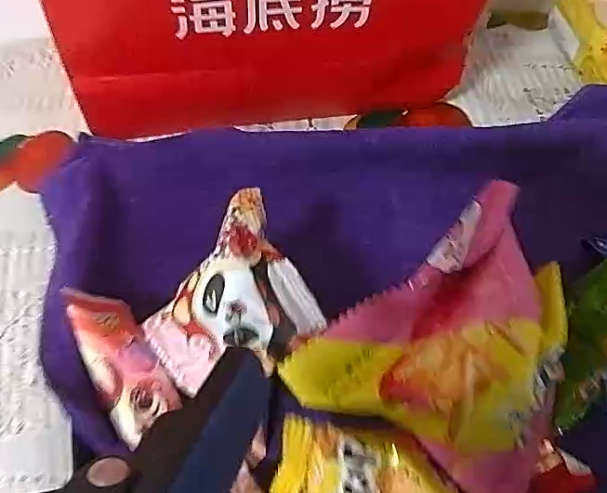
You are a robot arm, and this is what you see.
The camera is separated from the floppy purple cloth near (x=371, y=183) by 0.290 m.
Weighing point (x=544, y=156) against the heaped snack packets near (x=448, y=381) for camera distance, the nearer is the heaped snack packets near (x=448, y=381).
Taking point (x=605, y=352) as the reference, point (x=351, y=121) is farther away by 0.116 m.
